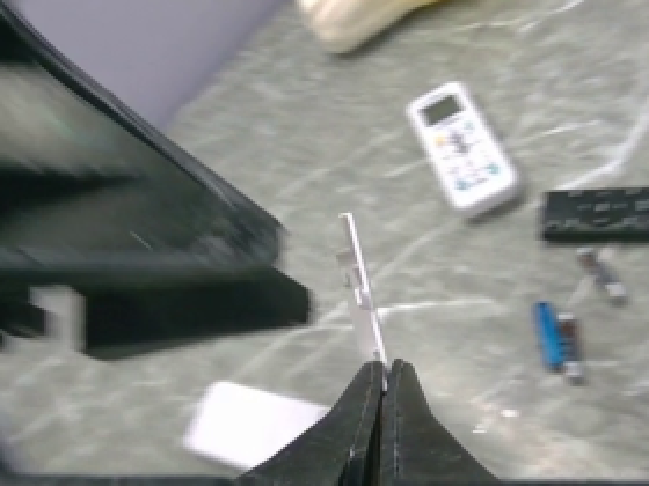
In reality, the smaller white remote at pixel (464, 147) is 5 cm wide.
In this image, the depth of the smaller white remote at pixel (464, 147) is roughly 43 cm.
